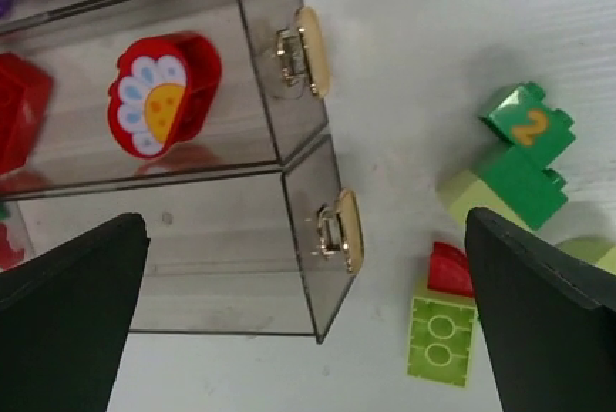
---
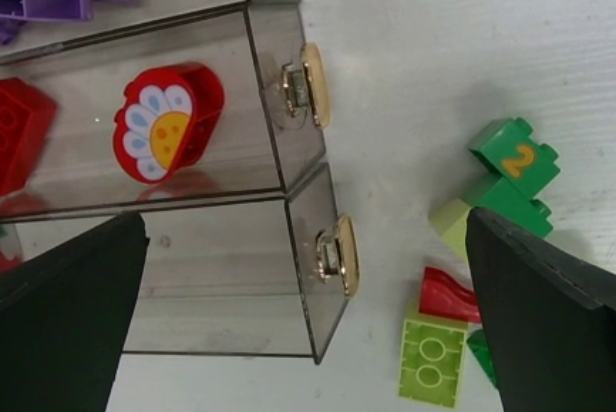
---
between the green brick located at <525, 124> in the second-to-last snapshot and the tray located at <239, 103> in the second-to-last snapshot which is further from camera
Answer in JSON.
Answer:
{"value": "tray"}
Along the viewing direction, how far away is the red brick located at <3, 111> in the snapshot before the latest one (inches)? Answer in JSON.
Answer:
{"value_in": 12.5}
